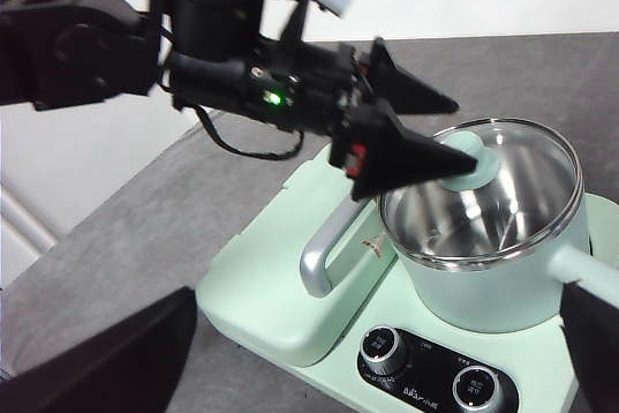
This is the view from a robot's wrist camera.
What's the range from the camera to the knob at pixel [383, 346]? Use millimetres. 405
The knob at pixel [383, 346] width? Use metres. 0.034
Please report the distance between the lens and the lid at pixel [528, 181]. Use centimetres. 39.3
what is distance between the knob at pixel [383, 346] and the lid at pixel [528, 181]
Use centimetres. 16.9
